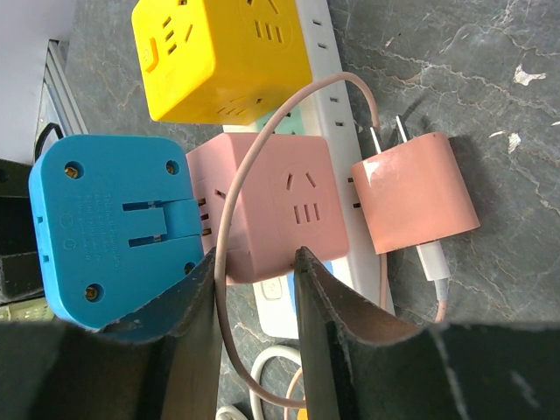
In terms of distance to the camera, which is greater: point (x=324, y=311) or point (x=484, y=110)?
Answer: point (x=484, y=110)
Which has the larger distance to the camera, point (x=496, y=37) or point (x=66, y=30)?
Answer: Point (x=66, y=30) is deeper.
Determine whether point (x=467, y=174) is positioned at a distance of less than 11 in from the camera.
Answer: Yes.
Range to point (x=269, y=102)? Round it.
Answer: Roughly 7 in.
What's the depth to point (x=453, y=290)? Round it.
Answer: About 7 in from the camera.
Quick check: how far is point (x=496, y=37) from point (x=467, y=174)? Round it.
Answer: Approximately 2 in.
